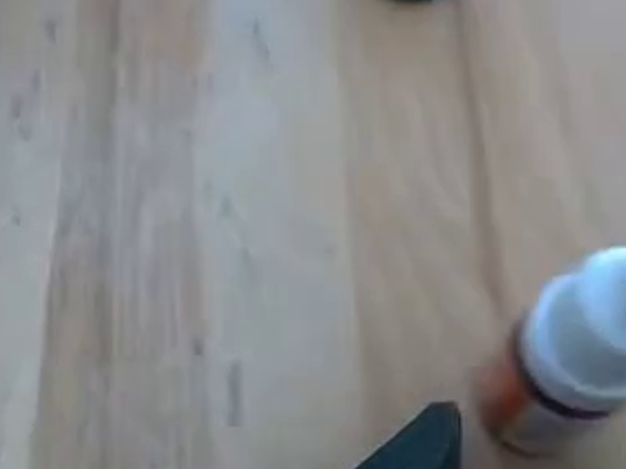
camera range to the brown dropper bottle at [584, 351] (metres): 0.081
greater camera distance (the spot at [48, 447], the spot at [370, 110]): spot at [370, 110]
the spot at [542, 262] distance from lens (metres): 0.128
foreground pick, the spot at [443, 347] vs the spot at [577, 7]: spot at [443, 347]
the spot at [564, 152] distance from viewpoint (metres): 0.141
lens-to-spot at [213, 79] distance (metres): 0.145
